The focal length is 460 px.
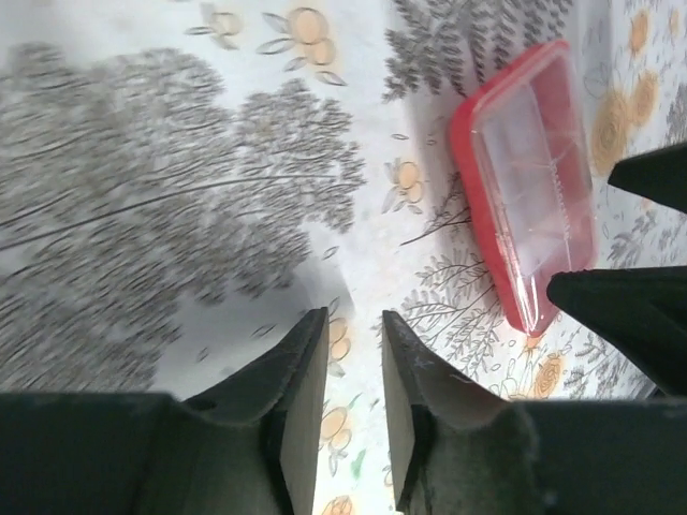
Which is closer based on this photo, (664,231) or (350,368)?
(350,368)

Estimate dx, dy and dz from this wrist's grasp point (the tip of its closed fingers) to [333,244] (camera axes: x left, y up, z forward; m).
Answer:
(0.006, 0.025, 0.004)

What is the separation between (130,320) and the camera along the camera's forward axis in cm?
12.0

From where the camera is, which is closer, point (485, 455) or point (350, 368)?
point (485, 455)

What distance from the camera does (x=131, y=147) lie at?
0.111 m

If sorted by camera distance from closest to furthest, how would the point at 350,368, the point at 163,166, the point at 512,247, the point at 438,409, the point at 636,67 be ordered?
the point at 438,409 → the point at 163,166 → the point at 350,368 → the point at 512,247 → the point at 636,67

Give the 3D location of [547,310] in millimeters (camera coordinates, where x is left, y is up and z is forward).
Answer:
(-99, -26, 219)

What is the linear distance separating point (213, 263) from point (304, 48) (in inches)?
2.60

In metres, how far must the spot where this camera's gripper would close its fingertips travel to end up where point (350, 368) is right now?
0.029

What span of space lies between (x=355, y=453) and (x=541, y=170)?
0.476 feet

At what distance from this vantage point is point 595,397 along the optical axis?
1.030 ft

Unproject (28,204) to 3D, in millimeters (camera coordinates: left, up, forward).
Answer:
(68, 12, 102)

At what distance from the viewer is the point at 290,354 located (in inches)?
4.04

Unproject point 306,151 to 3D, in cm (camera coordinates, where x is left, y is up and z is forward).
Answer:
(1.1, 3.2, 13.9)

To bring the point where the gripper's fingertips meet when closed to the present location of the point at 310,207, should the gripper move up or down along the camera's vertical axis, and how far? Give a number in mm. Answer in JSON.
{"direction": "up", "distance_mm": 36}

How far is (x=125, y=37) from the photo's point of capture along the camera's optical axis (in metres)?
0.106

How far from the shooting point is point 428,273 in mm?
183

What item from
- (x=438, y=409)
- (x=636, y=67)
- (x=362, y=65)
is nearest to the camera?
(x=438, y=409)

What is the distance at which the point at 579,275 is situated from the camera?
0.524 ft

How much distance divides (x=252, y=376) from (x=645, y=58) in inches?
11.23

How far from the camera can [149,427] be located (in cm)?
3.6

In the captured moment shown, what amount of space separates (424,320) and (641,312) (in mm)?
77

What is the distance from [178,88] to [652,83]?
0.909ft

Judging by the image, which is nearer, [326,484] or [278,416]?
[278,416]

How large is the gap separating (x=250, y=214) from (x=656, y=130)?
0.278 metres

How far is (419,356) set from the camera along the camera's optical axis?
100 millimetres

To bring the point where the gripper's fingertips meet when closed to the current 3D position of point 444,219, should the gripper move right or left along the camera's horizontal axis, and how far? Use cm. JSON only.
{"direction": "right", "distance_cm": 3.7}
